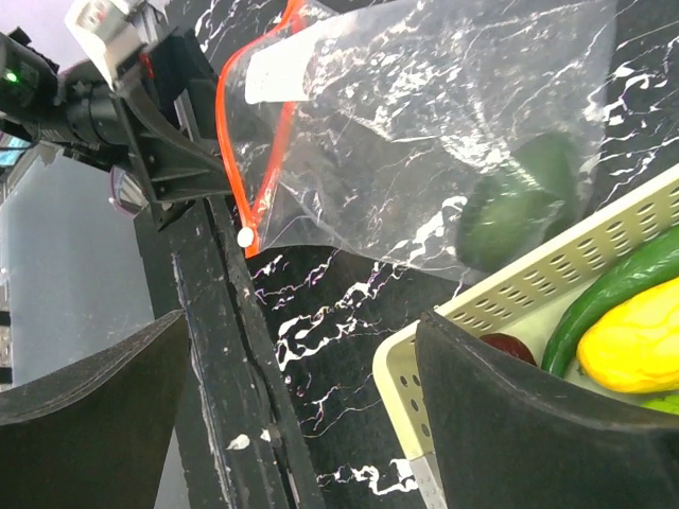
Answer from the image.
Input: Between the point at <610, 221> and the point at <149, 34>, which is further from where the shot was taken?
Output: The point at <149, 34>
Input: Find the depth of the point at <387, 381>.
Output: 266mm
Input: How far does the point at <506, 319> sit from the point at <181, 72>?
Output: 329mm
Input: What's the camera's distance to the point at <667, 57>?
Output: 302mm
